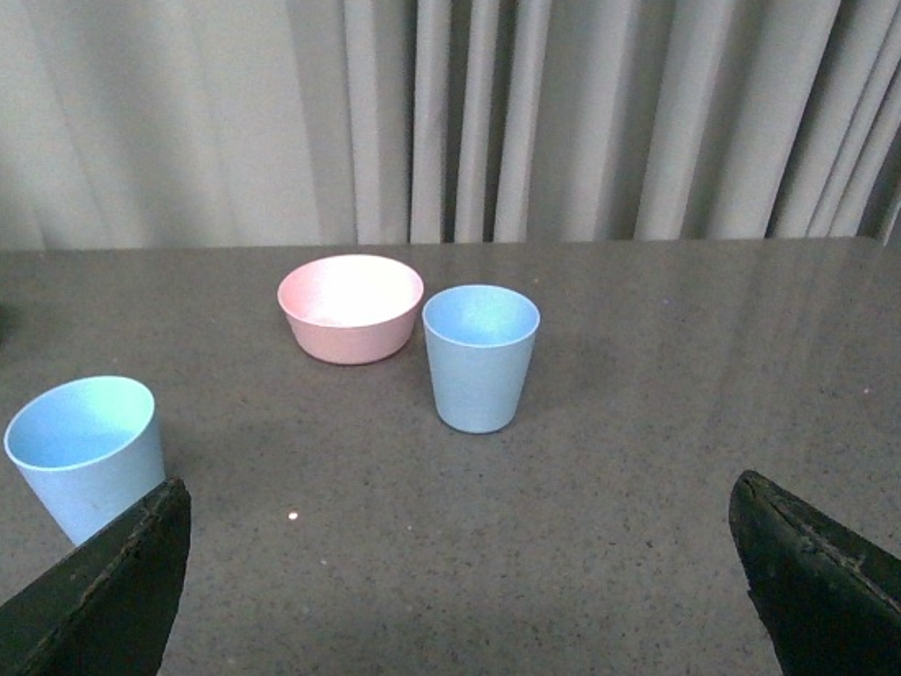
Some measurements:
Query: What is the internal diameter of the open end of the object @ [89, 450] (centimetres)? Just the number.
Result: 7
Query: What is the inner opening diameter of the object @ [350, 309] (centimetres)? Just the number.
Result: 11
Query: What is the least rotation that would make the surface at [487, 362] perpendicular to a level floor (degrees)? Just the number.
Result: 11
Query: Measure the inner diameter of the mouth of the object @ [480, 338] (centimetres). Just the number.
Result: 7
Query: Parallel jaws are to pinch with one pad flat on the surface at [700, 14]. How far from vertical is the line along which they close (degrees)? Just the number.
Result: 85
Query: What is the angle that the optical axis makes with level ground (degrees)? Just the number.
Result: 32
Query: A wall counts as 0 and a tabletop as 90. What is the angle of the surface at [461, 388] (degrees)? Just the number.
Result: 9
